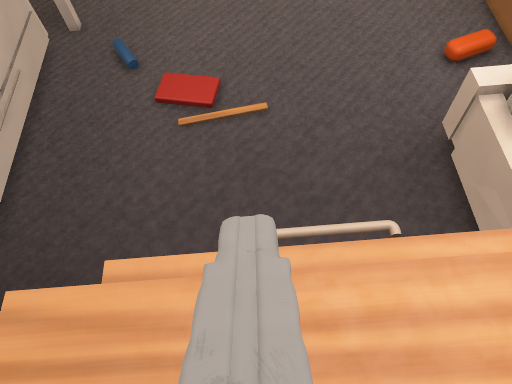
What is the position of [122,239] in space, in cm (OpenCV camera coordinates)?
(-47.3, 16.8, 142.5)

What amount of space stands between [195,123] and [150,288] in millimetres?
1310

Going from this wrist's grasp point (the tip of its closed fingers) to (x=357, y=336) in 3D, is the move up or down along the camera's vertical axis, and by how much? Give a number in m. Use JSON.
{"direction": "down", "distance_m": 0.124}

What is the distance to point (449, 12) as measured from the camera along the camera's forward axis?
194.8cm

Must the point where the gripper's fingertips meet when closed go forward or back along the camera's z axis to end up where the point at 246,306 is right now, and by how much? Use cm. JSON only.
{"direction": "back", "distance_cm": 6.1}

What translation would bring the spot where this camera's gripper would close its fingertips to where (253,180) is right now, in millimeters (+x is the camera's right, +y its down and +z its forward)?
(-7, -61, 1353)

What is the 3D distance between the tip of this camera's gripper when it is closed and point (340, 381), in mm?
273

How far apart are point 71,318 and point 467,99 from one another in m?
1.31

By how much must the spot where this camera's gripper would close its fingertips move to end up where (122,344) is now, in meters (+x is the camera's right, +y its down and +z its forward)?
(-0.130, 0.135, 0.234)

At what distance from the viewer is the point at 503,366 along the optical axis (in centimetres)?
37.3

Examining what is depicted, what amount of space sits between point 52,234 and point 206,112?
762mm

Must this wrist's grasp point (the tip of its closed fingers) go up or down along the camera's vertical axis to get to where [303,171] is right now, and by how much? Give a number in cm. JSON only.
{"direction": "up", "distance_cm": 9.5}

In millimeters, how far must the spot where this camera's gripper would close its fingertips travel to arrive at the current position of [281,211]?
1285

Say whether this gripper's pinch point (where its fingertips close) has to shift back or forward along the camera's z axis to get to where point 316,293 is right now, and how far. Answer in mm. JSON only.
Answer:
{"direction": "forward", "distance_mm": 250}

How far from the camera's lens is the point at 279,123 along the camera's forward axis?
1.66 meters

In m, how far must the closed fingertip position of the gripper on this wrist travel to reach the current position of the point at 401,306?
0.30

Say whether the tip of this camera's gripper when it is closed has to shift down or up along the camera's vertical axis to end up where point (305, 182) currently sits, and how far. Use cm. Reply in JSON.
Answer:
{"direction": "up", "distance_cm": 5.3}

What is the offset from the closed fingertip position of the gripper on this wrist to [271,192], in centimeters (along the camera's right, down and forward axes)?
(6.0, -1.6, 132.3)

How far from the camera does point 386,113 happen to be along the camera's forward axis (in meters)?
1.65

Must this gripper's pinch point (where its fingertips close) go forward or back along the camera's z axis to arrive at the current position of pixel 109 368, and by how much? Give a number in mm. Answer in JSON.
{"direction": "forward", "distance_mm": 223}
